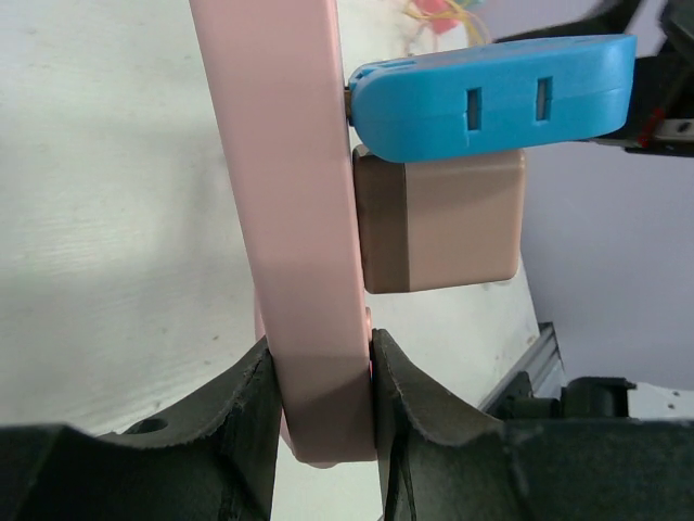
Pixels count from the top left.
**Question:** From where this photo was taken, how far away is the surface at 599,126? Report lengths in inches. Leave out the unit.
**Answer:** 3.4

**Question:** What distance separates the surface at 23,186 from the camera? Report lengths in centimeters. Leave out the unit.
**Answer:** 19.9

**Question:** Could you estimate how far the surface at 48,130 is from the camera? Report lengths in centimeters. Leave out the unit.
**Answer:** 21.1

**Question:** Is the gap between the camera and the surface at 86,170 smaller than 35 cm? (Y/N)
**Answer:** Y

